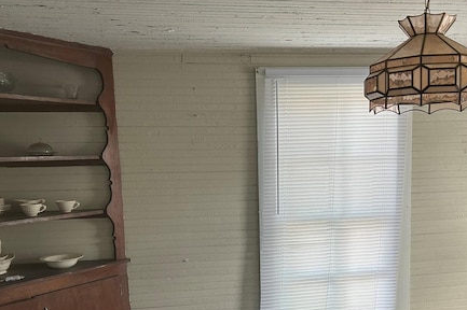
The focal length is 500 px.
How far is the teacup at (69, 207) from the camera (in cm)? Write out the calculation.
Endpoints: (56, 203), (80, 203)
True size ≈ 13.5 cm
Size in the image = 80 − 56 = 24 px
Depth = focal length × true size ÷ size in the image = 500 × 13.5 ÷ 24 = 281.2 cm
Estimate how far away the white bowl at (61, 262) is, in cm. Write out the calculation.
Endpoints: (40, 259), (82, 258)
True size ≈ 23.5 cm
Size in the image = √((82 − 40)² + (259 − 258)²) = 42 px
Depth = focal length × true size ÷ size in the image = 500 × 23.5 ÷ 42 = 279.8 cm
